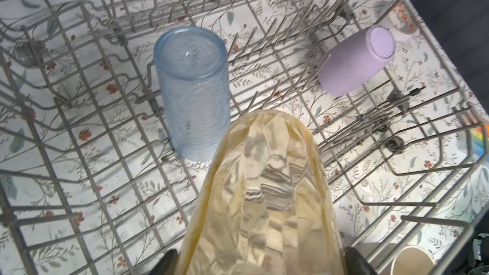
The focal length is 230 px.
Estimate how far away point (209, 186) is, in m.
0.10
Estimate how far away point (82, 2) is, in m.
0.36
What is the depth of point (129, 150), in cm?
33.2
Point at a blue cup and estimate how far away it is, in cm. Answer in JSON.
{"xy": [191, 63], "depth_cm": 20.2}
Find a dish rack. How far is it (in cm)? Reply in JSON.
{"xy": [67, 112], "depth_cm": 32.4}
